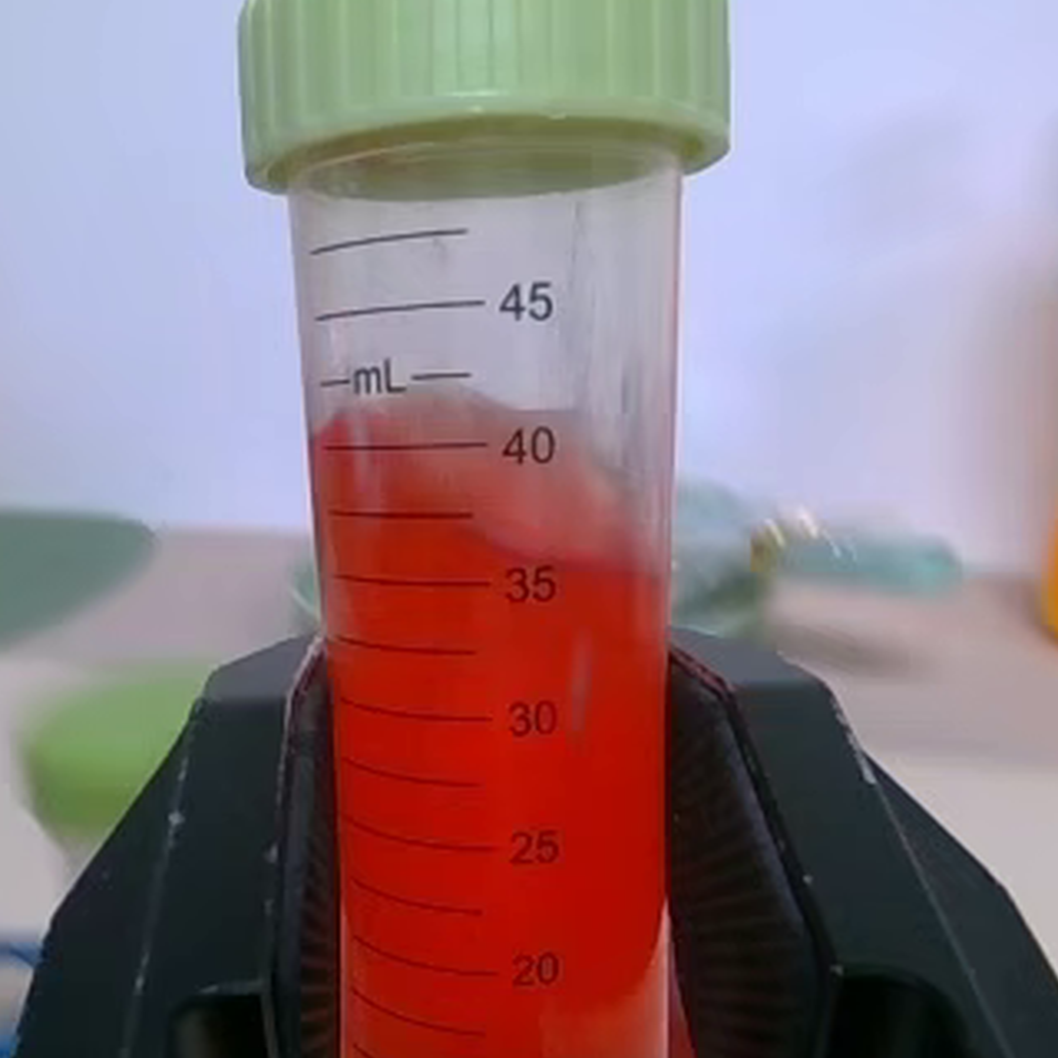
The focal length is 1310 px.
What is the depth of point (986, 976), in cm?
6.4
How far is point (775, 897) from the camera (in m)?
0.069
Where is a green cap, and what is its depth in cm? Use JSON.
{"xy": [494, 18], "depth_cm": 7.1}
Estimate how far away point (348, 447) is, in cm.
8.6
